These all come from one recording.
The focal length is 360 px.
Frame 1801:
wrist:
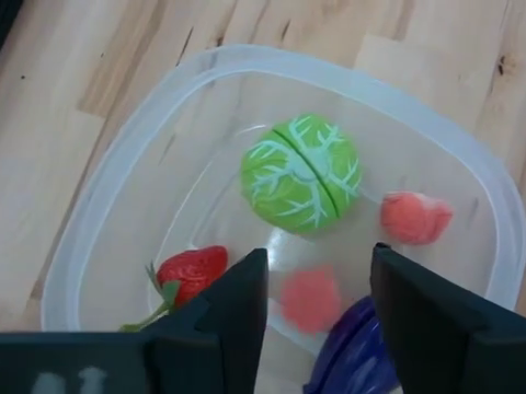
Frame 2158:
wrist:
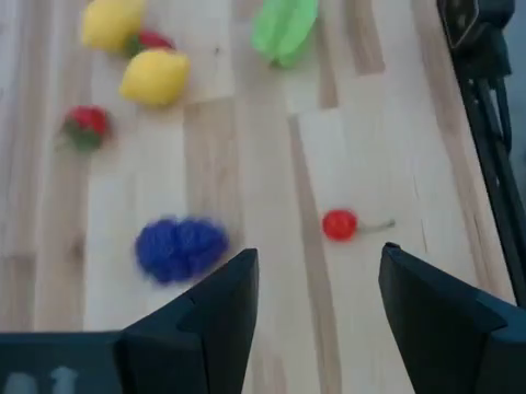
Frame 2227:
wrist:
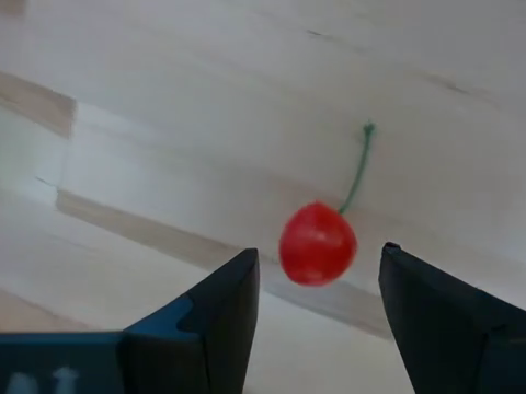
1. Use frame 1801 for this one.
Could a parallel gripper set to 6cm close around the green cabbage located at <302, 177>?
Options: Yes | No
Yes
